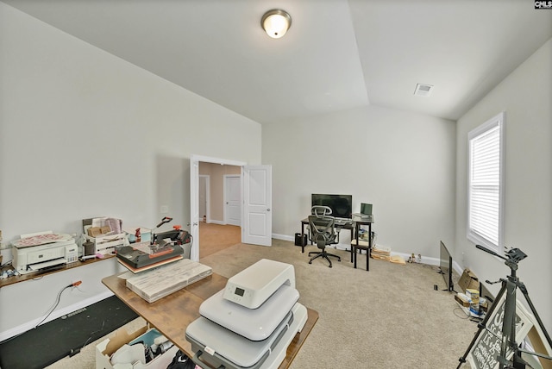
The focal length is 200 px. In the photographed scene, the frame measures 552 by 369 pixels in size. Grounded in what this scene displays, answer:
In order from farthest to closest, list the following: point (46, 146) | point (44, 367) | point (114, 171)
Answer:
point (114, 171)
point (46, 146)
point (44, 367)

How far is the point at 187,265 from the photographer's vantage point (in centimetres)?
157

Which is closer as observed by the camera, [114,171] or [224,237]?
[114,171]

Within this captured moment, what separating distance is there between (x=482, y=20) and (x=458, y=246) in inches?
133

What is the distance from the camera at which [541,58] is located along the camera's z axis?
161cm

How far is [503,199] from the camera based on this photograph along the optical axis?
2.15 metres

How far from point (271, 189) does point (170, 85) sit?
2.83 metres

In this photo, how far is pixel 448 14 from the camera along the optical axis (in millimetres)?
1571

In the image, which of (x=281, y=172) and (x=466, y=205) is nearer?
(x=466, y=205)

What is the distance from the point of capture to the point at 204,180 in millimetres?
7770

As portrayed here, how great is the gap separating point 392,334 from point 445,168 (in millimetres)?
3083

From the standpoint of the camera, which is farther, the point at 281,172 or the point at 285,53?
the point at 281,172

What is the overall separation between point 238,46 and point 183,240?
7.57 ft

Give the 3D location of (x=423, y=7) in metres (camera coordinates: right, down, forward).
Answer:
(1.16, -1.39, 1.58)

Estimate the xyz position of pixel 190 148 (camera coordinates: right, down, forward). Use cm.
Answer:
(-155, -65, 363)

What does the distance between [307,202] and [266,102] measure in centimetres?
247

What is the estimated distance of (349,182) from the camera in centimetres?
445

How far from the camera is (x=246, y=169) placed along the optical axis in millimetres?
4953

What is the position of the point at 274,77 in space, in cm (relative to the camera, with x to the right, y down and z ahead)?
(-2, -168, 313)

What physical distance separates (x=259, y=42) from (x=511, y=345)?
3286 millimetres

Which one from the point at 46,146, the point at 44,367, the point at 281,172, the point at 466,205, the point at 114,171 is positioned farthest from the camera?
the point at 281,172

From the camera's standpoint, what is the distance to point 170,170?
10.9ft

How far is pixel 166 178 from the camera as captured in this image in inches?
129
